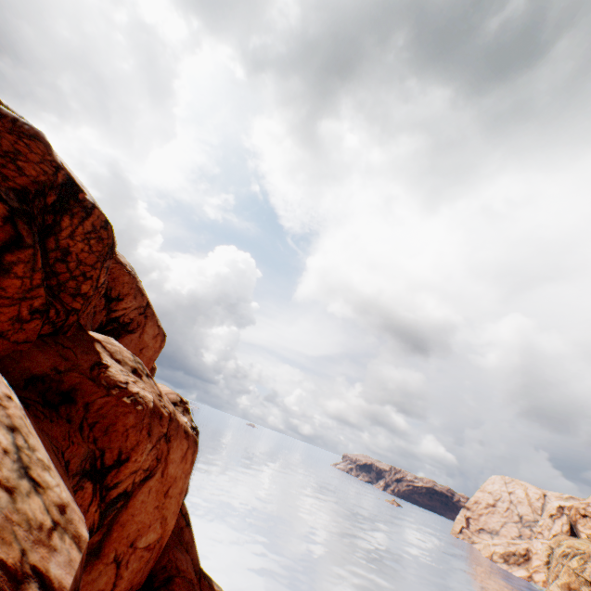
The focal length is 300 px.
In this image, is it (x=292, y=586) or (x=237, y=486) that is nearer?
(x=292, y=586)

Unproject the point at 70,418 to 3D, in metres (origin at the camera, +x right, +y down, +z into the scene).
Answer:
(-8.83, 4.87, 11.65)

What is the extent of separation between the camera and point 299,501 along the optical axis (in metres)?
79.0

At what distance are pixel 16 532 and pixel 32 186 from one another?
36.0 feet

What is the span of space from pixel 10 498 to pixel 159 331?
109ft

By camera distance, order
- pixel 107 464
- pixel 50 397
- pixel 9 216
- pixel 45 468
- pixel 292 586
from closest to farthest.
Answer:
pixel 45 468
pixel 9 216
pixel 50 397
pixel 107 464
pixel 292 586

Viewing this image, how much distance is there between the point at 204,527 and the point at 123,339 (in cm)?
3300

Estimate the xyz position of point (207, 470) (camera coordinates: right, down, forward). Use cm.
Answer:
(-2245, 4480, 7553)

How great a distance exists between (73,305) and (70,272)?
148 centimetres

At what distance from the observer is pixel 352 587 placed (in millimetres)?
41271

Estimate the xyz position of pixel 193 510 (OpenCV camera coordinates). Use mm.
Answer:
(-16380, 34632, 47569)

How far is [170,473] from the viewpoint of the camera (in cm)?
1932

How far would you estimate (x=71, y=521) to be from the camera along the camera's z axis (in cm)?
442

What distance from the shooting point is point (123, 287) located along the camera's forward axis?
25405 mm

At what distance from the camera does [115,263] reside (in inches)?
990

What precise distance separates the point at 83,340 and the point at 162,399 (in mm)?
6520

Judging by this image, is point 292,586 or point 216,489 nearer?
point 292,586

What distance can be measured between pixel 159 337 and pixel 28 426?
31.7 m

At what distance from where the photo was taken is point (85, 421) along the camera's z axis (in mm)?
12107

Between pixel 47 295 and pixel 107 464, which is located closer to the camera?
pixel 47 295

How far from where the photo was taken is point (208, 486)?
62987 mm

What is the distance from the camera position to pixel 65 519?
4322 mm

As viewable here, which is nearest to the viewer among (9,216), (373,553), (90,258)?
(9,216)
